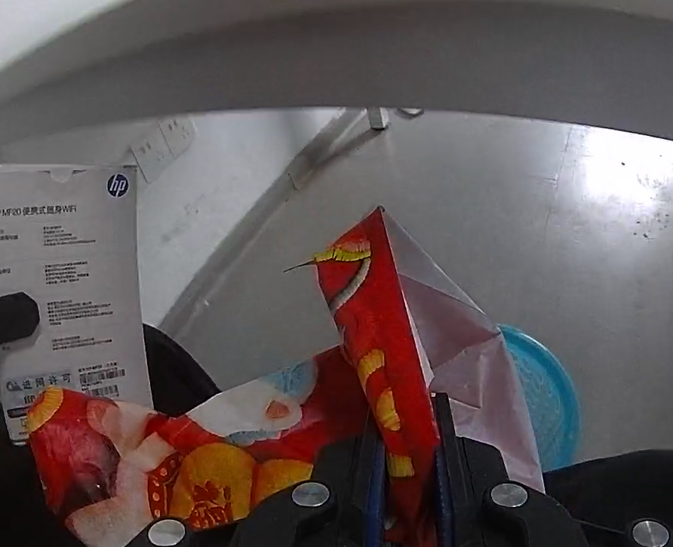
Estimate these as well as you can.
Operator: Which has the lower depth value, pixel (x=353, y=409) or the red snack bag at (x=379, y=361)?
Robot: red snack bag at (x=379, y=361)
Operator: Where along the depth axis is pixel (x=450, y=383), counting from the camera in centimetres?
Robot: 12.7
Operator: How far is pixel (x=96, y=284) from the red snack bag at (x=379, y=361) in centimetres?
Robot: 18.8
